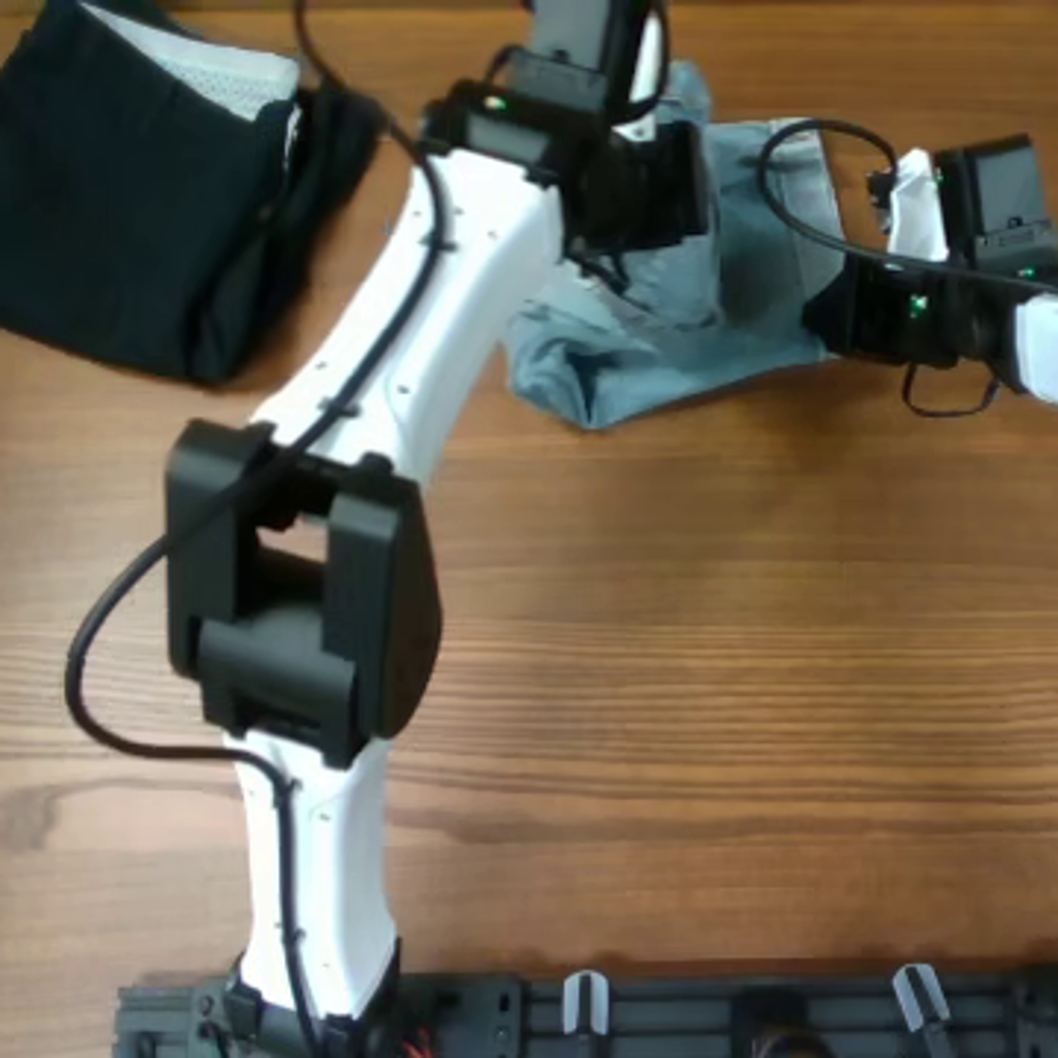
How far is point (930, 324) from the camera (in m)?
0.849
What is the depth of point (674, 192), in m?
0.779
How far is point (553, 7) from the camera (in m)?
0.657
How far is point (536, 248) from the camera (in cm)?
60.5
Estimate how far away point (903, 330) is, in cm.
86.9
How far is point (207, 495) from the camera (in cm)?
49.1
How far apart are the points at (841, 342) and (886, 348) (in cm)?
3.4
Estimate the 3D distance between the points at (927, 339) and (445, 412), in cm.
39.0
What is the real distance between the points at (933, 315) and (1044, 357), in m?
0.152
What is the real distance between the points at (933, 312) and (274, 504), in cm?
45.8
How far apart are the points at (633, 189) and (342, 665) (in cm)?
34.1
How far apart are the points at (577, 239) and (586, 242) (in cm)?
0.6
